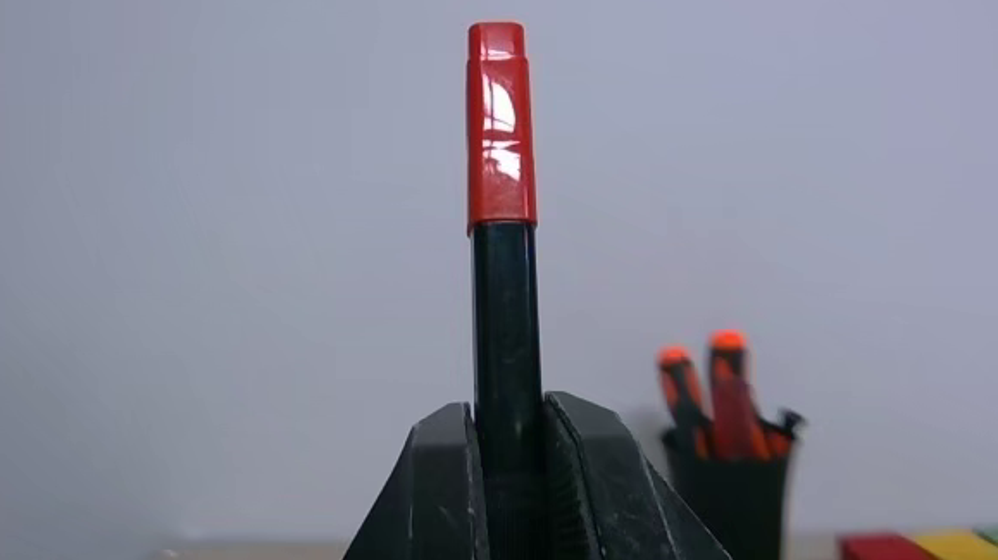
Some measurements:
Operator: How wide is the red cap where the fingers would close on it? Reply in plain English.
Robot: Edge to edge, the red cap spans 1.0 centimetres.
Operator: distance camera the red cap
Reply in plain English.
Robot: The red cap sits 10.8 centimetres from the camera.
